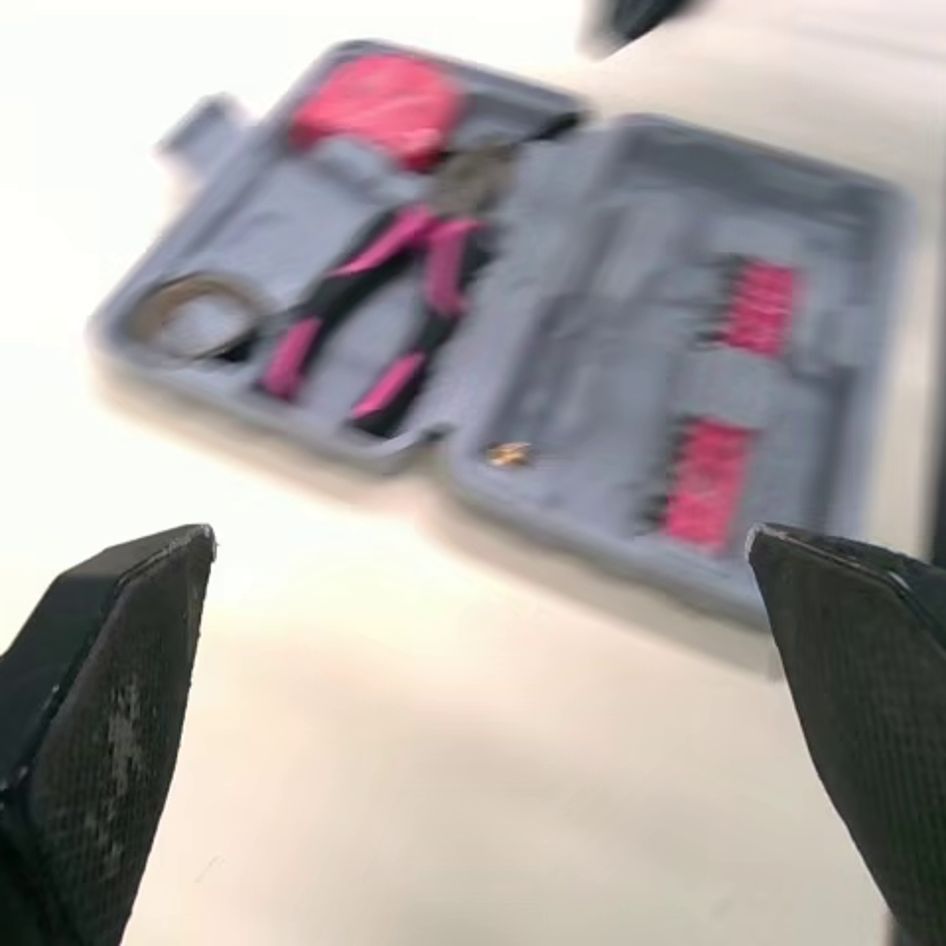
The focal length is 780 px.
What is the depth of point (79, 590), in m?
0.073
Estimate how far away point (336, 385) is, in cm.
25.1
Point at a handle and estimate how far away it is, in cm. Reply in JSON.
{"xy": [456, 255], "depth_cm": 27.4}
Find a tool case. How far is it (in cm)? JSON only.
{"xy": [653, 385], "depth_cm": 25.6}
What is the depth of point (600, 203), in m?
0.295
